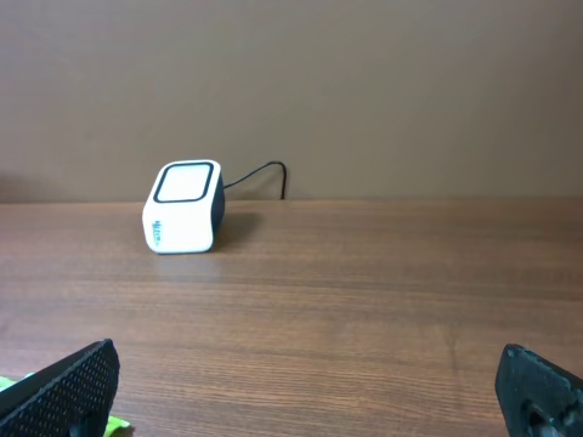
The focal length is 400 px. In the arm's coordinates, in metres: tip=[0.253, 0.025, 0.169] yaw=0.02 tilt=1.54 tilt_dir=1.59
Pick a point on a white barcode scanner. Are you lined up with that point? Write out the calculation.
White barcode scanner: at (182, 208)
Where the gripper would land if lowered straight down: below the image
Error right in the image ≈ -0.165 m
Error up in the image ≈ 0.372 m
Image right, in the arm's axes = (cos(yaw), sin(yaw)) = (cos(0.02), sin(0.02)) = (1.000, 0.020)
Image up, in the arm's axes = (-sin(yaw), cos(yaw)) = (-0.020, 1.000)
Move = error right × image right + error up × image up = -0.165 × (1.000, 0.020) + 0.372 × (-0.020, 1.000) = (-0.172, 0.369) m
Goal = tip + move = (0.253, 0.025) + (-0.172, 0.369) = (0.081, 0.394) m
Distance to move = √((-0.172)² + 0.369²) = 0.407 m
Lined up (within 0.02 m)? 0.407 ≥ 0.02, so no
